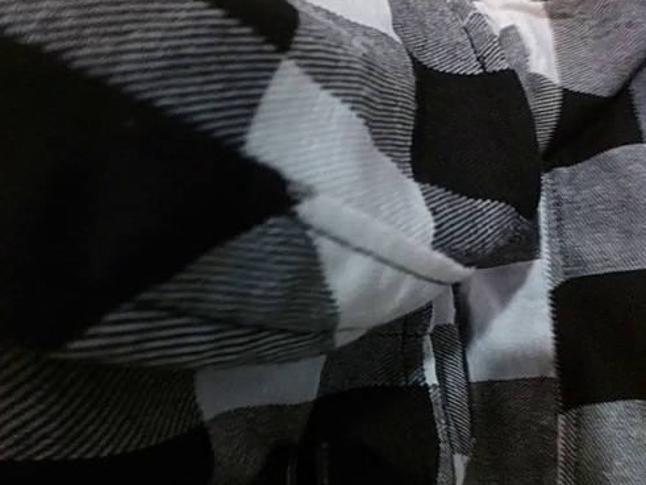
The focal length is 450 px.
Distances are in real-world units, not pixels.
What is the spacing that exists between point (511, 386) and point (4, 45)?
0.127 m

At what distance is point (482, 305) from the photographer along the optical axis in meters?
0.114

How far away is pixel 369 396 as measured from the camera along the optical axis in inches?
3.88

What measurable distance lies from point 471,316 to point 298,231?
0.072 metres

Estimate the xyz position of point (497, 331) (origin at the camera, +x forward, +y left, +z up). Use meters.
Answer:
(0.111, -0.046, -0.023)

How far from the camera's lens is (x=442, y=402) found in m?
0.104

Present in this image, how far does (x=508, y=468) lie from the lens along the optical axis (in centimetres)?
10.2

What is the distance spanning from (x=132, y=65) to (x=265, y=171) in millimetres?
22

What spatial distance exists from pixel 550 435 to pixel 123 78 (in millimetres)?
120

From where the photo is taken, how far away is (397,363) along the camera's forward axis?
4.05 inches

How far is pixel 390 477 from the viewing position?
0.093 metres

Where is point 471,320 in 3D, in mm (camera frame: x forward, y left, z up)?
(114, -40, -21)

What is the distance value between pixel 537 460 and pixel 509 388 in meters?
0.022

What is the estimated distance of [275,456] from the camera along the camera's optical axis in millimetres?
85

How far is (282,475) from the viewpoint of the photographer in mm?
78

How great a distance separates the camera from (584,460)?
9.2cm

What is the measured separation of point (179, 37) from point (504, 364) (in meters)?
0.105

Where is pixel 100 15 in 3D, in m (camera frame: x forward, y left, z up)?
(0.047, 0.028, 0.029)
